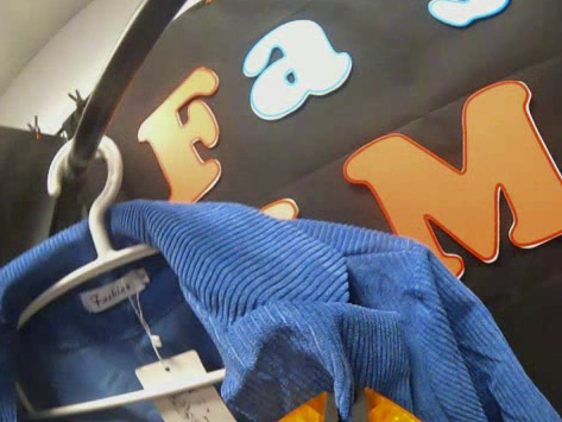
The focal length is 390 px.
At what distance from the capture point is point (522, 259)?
21.93 inches

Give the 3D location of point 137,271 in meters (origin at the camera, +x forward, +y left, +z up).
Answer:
(0.217, 0.088, -0.040)

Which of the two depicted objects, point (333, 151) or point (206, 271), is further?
point (333, 151)

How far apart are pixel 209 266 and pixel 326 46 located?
723 millimetres

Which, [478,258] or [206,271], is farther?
[478,258]

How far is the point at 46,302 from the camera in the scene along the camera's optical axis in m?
0.211

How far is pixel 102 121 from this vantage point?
0.212 metres

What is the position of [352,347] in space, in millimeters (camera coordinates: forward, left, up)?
(139, -27, -61)

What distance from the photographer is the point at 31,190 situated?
0.940 metres

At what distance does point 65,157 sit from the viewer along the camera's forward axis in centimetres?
24.7

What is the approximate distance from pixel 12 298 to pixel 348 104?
0.665m

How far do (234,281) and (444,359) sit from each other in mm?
103

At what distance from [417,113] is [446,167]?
12.5 centimetres

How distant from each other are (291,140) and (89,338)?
61.1 cm

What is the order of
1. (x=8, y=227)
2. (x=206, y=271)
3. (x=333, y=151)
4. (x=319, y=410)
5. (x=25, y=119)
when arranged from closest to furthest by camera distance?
(x=319, y=410), (x=206, y=271), (x=333, y=151), (x=8, y=227), (x=25, y=119)

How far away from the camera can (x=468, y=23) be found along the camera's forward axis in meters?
0.596

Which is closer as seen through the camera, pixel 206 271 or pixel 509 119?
pixel 206 271

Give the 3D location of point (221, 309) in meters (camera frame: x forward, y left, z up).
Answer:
(0.158, 0.026, -0.048)

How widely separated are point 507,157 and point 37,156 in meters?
1.180

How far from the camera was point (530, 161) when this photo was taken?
0.551 metres

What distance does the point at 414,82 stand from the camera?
25.59 inches

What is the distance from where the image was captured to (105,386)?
0.216m

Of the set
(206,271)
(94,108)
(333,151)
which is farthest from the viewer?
(333,151)
